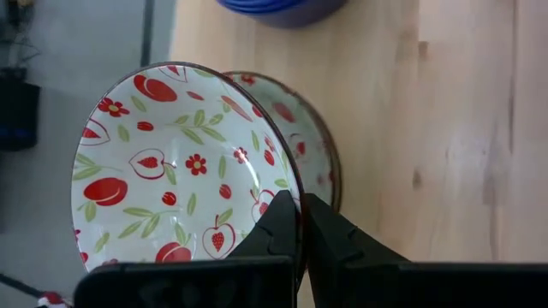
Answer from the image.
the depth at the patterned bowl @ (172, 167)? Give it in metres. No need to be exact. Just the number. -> 0.16
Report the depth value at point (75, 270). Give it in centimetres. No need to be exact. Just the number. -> 172
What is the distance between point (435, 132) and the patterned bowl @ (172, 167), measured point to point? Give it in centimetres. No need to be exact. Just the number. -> 28
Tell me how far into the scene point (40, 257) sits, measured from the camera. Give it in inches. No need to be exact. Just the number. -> 73
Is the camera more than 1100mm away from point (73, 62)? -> Yes.
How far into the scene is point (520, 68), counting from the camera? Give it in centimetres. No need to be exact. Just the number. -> 27
